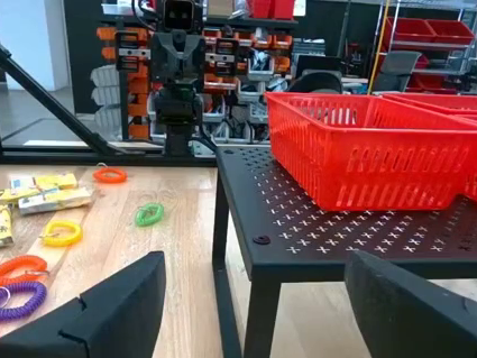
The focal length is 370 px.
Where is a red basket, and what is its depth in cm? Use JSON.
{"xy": [376, 153], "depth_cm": 20.7}
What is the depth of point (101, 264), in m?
0.410
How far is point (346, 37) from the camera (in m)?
4.128
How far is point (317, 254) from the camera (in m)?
0.187
